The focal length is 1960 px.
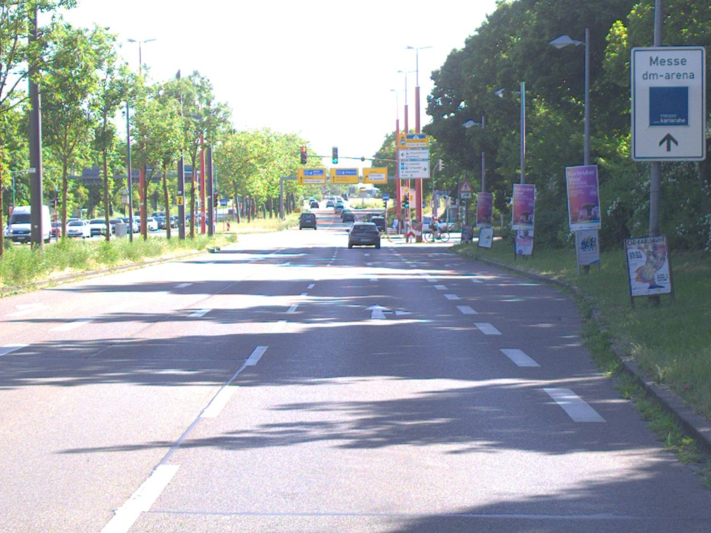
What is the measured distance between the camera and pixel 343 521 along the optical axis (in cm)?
997

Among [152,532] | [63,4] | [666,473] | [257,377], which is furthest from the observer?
[63,4]

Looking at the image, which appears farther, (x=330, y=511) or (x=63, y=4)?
(x=63, y=4)

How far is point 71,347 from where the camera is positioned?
22.9 metres

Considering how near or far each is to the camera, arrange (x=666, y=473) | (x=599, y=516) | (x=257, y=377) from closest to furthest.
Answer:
(x=599, y=516)
(x=666, y=473)
(x=257, y=377)

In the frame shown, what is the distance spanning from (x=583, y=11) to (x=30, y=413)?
35.4m

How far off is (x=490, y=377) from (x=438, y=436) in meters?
5.36

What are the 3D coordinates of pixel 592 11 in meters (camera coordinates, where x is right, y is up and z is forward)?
(6.15, 6.57, 50.73)

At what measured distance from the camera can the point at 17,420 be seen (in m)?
14.6

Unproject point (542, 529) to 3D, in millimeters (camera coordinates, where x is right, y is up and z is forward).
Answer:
(937, -1311, 9843)

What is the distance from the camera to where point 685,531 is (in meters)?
9.79

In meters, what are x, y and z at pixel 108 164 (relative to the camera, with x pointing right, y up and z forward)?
(-7.12, 2.91, 56.32)

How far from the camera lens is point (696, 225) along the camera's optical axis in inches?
2089

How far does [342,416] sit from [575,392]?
316 centimetres

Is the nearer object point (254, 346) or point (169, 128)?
point (254, 346)

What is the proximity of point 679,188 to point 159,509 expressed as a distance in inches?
2050

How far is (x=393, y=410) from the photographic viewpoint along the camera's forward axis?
1584 cm

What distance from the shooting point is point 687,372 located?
17.1 m

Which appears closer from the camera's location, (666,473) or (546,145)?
(666,473)

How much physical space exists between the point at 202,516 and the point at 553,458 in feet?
11.0

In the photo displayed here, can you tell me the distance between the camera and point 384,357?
2170 cm

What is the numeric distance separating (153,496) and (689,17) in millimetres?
27175

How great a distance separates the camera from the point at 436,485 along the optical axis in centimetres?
1137
